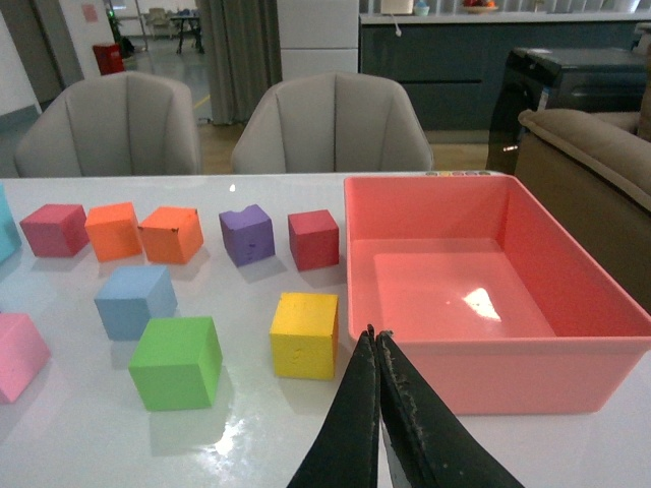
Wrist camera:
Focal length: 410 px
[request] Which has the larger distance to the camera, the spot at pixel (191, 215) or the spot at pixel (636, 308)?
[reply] the spot at pixel (191, 215)
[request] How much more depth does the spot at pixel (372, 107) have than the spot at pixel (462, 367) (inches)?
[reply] roughly 27.6 inches
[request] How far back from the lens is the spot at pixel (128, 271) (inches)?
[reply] roughly 18.3 inches
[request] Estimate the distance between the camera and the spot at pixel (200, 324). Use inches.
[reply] roughly 15.2 inches
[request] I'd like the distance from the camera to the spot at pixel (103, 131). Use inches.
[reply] roughly 42.1 inches
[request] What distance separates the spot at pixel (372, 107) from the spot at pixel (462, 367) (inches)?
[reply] roughly 32.9 inches
